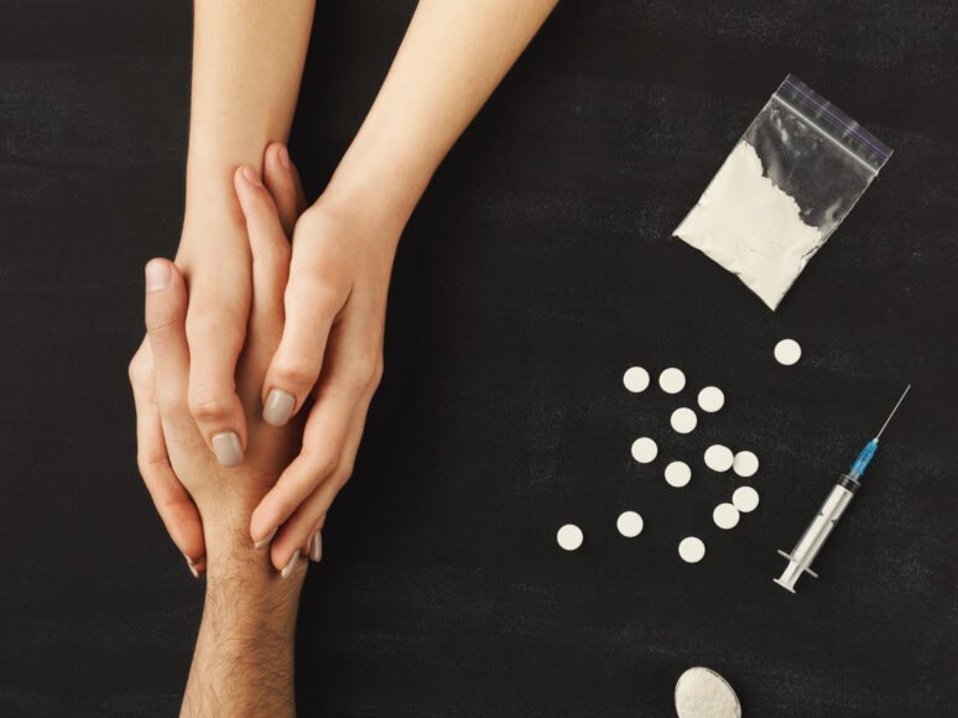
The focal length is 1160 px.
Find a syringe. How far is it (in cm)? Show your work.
Position in the image: (829, 513)
Endpoints: (784, 586), (910, 385)
Size in the image = sqrt((910 - 784)^2 + (586 - 385)^2) = 237 px
Physical size ≈ 11.1 cm
Distance = focal length * physical size / size in the image = 1160 * 11.1 / 237 = 54.3 cm
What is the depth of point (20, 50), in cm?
57.4
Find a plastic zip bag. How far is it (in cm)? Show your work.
Position in the image: (782, 191)
Endpoints: (727, 269), (841, 112)
Size in the image = sqrt((841 - 727)^2 + (269 - 112)^2) = 194 px
Physical size ≈ 9.4 cm
Distance = focal length * physical size / size in the image = 1160 * 9.4 / 194 = 56.2 cm
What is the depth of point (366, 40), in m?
0.571
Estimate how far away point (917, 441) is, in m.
0.553
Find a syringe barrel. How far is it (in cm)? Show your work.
Position in the image: (824, 521)
Endpoints: (798, 561), (852, 478)
Size in the image = sqrt((852 - 798)^2 + (561 - 478)^2) = 99 px
Physical size ≈ 4.6 cm
Distance = focal length * physical size / size in the image = 1160 * 4.6 / 99 = 53.9 cm
